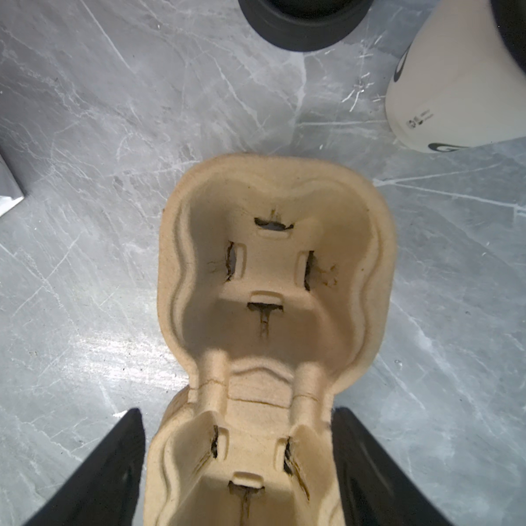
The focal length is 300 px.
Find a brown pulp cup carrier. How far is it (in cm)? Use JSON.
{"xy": [275, 274], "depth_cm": 17.4}
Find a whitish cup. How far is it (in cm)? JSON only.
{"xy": [465, 91], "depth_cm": 11.8}
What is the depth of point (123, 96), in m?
0.197
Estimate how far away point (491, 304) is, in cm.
19.5
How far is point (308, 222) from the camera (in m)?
0.168
